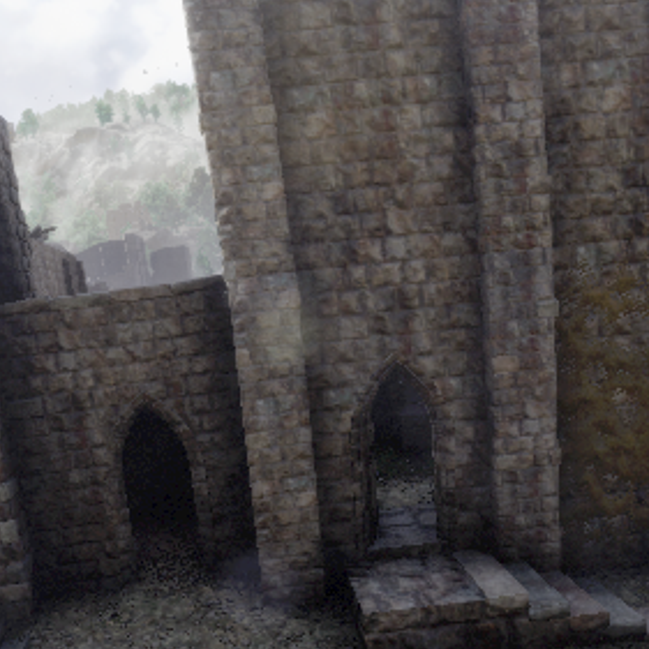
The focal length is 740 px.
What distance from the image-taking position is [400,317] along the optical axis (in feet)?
49.5

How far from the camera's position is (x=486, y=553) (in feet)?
49.8

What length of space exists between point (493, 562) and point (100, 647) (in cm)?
799

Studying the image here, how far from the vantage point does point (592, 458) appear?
1565cm

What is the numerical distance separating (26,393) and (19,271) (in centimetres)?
395

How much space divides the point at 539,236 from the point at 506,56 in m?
3.28

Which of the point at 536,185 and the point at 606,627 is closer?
the point at 606,627

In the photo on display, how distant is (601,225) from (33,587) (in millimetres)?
13663

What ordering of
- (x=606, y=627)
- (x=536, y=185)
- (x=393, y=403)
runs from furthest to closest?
(x=393, y=403)
(x=536, y=185)
(x=606, y=627)

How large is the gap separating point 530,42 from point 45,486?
41.9 ft

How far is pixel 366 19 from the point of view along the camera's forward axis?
14.8 meters

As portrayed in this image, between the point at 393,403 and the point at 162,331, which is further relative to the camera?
the point at 393,403

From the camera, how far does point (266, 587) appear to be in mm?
14510

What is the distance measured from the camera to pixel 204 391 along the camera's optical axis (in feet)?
50.7

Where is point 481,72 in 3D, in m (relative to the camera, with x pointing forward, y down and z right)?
(14.66, -4.43, 2.81)

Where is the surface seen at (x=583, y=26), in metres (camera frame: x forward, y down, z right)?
(15.29, -5.38, 4.77)

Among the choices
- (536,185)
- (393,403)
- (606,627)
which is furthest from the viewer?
(393,403)

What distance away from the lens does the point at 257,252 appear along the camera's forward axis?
1428 cm

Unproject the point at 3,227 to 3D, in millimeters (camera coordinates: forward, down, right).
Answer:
(17277, -2149, -7485)

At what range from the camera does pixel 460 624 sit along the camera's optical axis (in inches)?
513

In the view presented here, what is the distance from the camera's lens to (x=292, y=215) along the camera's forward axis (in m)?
14.7

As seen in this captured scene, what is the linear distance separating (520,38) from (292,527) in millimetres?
10096

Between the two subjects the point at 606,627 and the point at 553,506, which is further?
the point at 553,506
